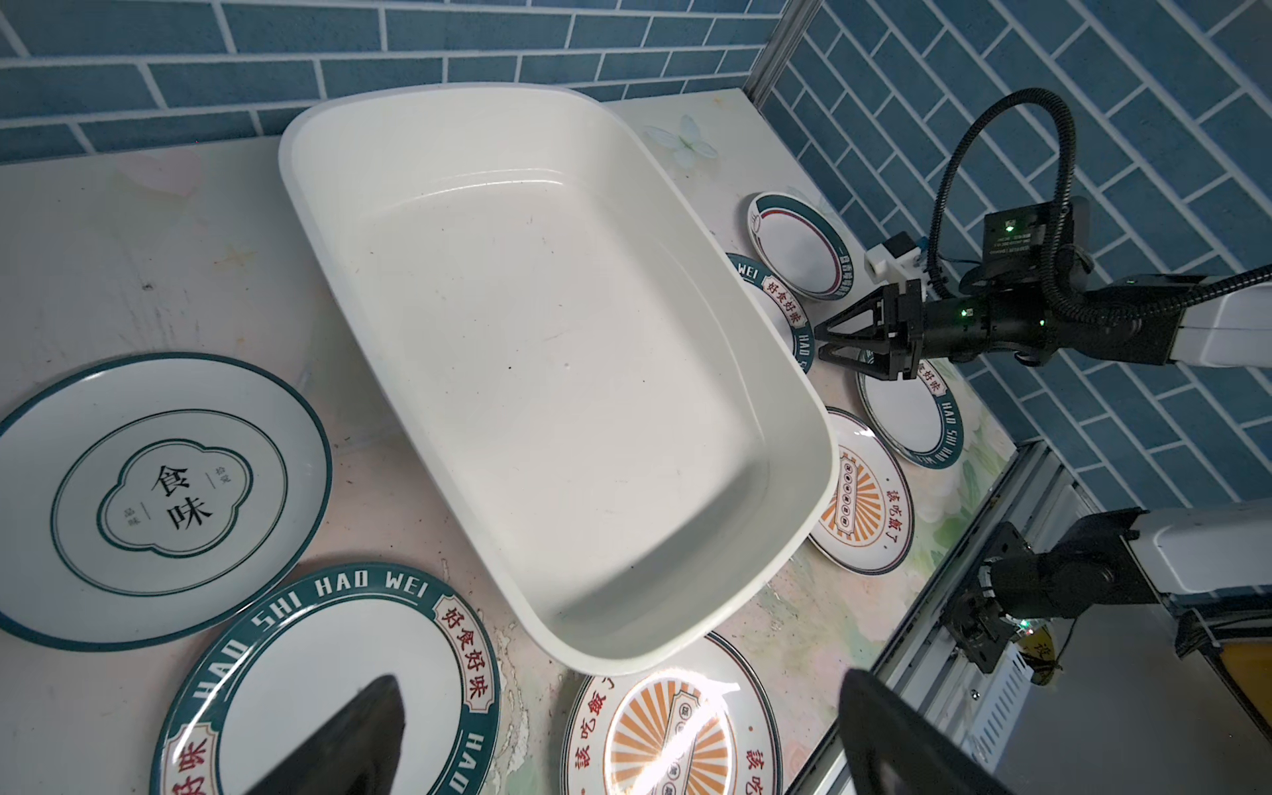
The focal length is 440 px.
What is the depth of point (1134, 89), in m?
0.511
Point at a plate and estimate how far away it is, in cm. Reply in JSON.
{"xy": [165, 459], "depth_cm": 29.8}
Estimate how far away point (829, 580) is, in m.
0.458
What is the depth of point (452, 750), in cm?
29.5
